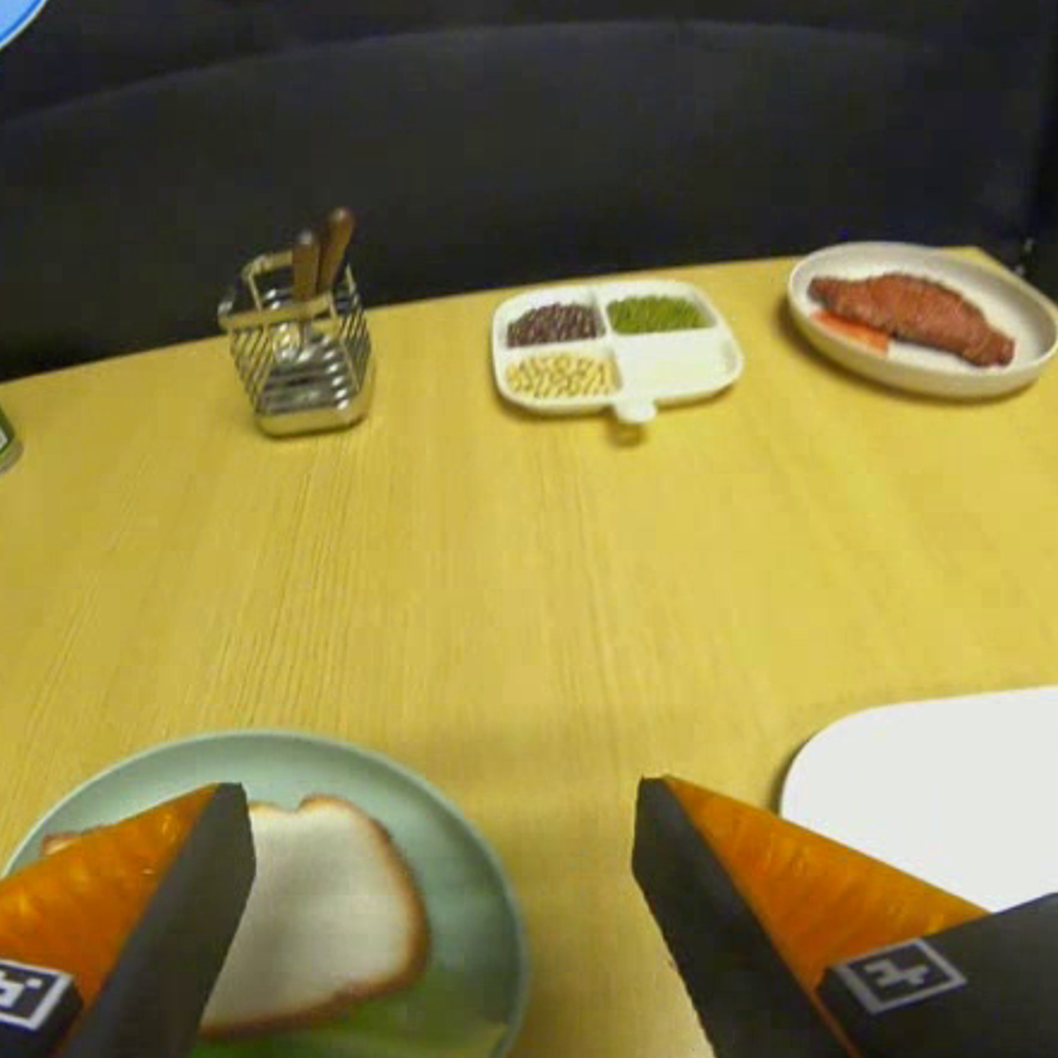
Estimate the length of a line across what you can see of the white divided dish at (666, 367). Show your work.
Actual size ≈ 16.2 cm
Edge pixels: (491, 351), (740, 351)
Size in the image = 740 - 491 = 249 px
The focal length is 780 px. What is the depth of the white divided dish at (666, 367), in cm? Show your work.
Depth = focal length × actual size / size in the image = 780 × 16.2 / 249 = 50.7 cm
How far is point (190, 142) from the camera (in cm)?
57.1
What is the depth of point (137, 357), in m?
0.666
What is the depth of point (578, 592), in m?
0.352
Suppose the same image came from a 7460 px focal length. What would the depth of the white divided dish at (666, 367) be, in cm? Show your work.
Depth = focal length × actual size / size in the image = 7460 × 16.2 / 249 = 485.3 cm
